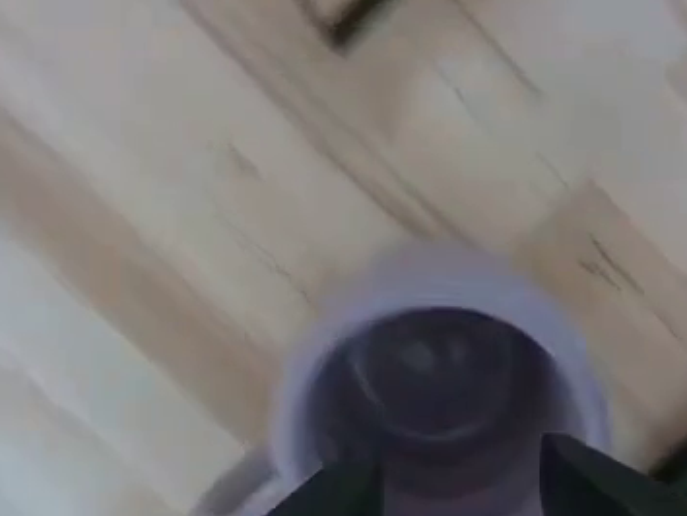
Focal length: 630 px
Input: Quick one: fingertip distance to the purple mug, in inches? Leave out the unit.
Output: 4.9
